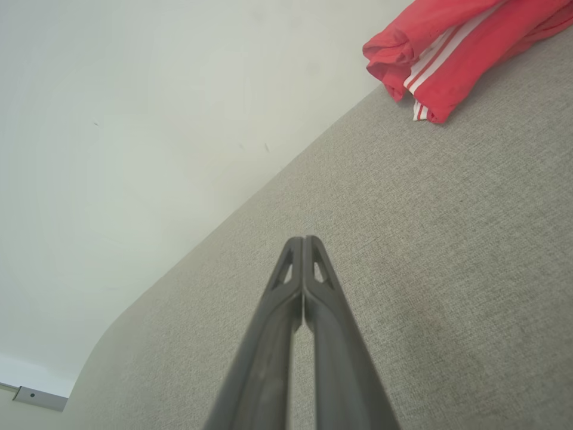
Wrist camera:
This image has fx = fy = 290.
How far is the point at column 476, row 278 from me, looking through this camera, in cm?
roughly 13.8 centimetres
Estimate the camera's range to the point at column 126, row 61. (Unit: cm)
roughly 51.6 centimetres
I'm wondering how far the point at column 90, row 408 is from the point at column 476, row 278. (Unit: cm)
roughly 49.8 centimetres
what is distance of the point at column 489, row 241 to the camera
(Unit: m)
roughly 0.144 metres
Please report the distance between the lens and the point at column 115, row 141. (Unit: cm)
roughly 58.5 centimetres
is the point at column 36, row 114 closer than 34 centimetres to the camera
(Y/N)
N
